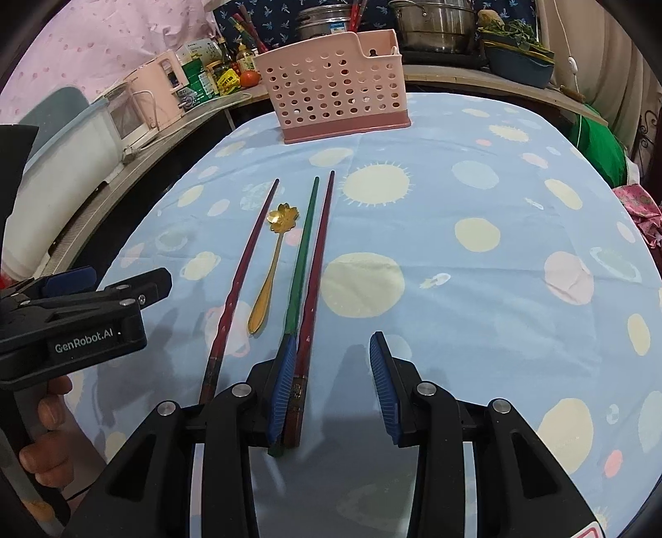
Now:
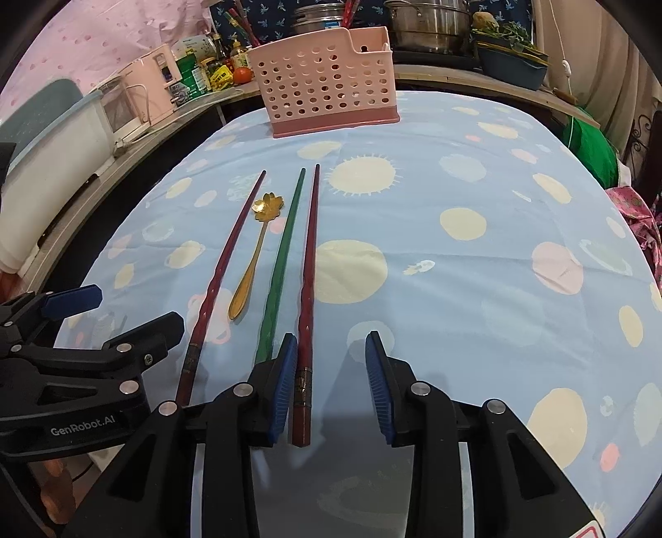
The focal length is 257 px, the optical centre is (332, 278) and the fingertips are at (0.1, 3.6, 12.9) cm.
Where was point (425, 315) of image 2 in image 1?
[441, 328]
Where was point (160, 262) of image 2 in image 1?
[175, 272]
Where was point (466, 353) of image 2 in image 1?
[479, 365]
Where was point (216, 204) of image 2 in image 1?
[229, 214]
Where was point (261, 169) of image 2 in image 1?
[274, 177]
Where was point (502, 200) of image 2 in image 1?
[514, 208]
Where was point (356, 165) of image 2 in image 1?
[369, 173]
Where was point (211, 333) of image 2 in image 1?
[230, 347]
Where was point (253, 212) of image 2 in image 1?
[268, 222]
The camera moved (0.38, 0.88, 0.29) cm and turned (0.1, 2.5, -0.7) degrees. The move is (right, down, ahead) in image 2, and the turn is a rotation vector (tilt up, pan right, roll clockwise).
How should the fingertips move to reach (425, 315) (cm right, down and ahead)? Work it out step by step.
In image 1: (441, 328)
Lens distortion: too large to triangulate
Depth ≈ 13.1 cm
Right of the camera ≈ 5.0 cm
Down from the camera ≈ 2.0 cm
From the fingertips = (right, down, depth) - fingertips = (5.0, 2.0, 13.1) - (0.1, 3.6, 12.9) = (4.9, -1.6, 0.2) cm
Would closing now pinch that exact spot? maybe
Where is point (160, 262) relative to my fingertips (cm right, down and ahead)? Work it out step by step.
In image 1: (175, 272)
Lens distortion: too large to triangulate
Depth ≈ 20.5 cm
Right of the camera ≈ -16.4 cm
Down from the camera ≈ -1.5 cm
From the fingertips = (right, down, depth) - fingertips = (-16.4, -1.5, 20.5) - (0.1, 3.6, 12.9) = (-16.5, -5.1, 7.6) cm
Would closing now pinch that exact spot? no
